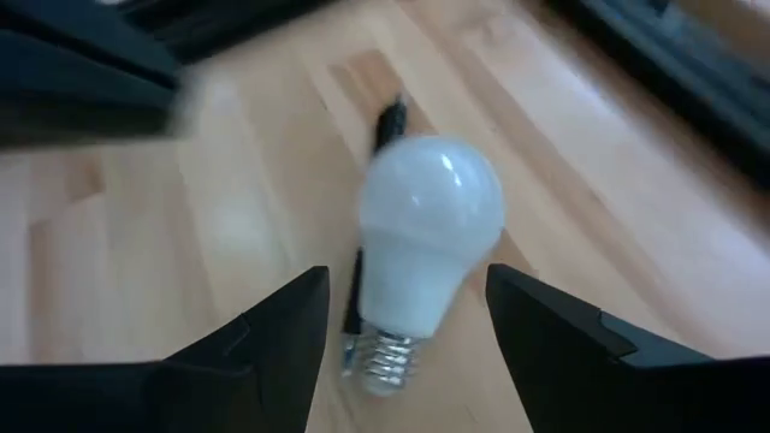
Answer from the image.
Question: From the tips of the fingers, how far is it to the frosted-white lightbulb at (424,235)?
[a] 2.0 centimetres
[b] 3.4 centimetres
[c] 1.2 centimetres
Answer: b

